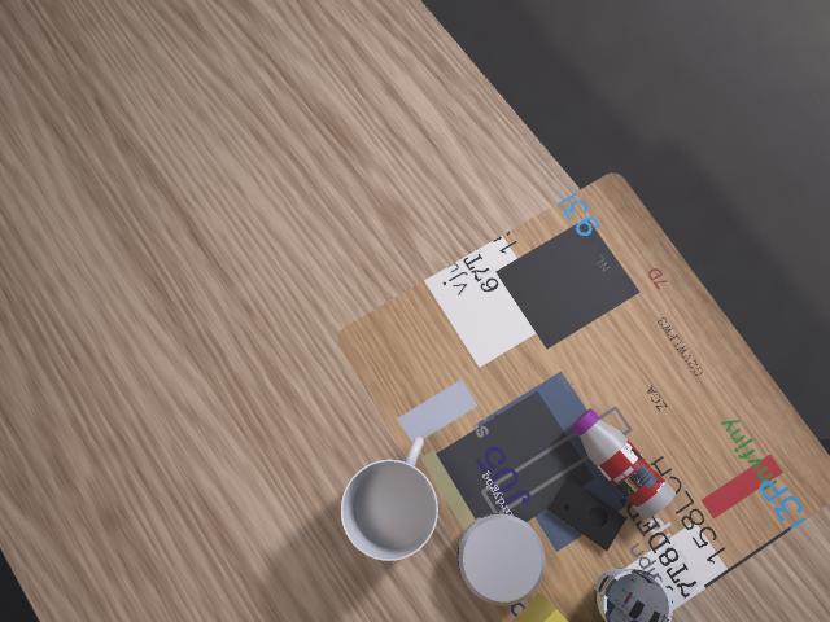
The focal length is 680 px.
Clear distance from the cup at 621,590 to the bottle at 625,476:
4.9 centimetres
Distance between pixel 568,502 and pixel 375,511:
20.0 centimetres
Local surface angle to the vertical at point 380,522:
90°
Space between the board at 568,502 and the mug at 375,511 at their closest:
11.8 centimetres
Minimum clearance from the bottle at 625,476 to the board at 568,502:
1.3 centimetres
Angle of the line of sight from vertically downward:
14°
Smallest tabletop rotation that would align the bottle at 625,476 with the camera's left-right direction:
50°
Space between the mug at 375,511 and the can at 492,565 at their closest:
3.3 centimetres
